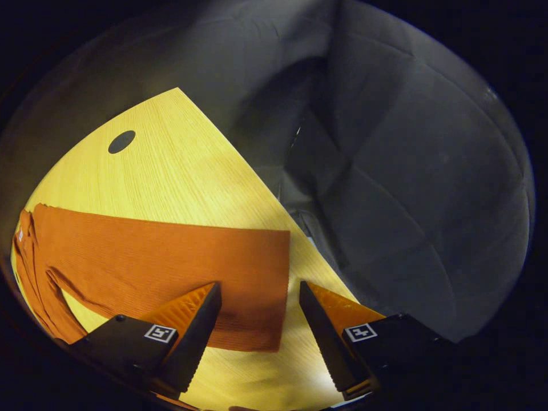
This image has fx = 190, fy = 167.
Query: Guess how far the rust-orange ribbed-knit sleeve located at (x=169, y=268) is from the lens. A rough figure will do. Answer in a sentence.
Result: The distance from the camera to the rust-orange ribbed-knit sleeve located at (x=169, y=268) is 13 cm.
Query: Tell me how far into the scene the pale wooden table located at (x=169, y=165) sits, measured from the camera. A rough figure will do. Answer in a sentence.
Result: The range from the camera to the pale wooden table located at (x=169, y=165) is 17 cm.
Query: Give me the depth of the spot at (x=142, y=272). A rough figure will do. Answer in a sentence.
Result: In this image, the depth of the spot at (x=142, y=272) is roughly 12 cm.
